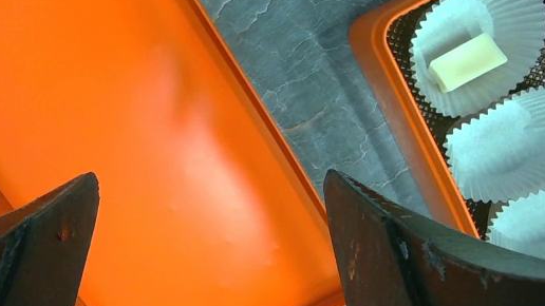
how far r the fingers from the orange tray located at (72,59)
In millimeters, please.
roughly 173 mm
